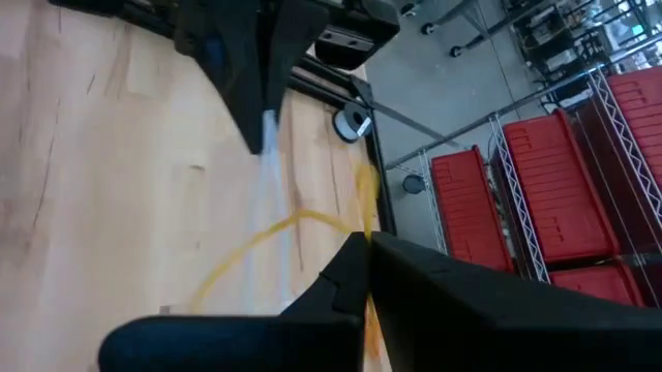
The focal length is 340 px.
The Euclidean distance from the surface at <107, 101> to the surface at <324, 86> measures 34 cm.
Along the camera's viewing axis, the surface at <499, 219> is 133 cm out.
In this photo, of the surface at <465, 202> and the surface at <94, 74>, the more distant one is the surface at <465, 202>.
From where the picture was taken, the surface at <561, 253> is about 108 cm away.
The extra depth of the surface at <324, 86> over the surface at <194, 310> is 26 cm.
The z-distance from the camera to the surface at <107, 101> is 35 cm.
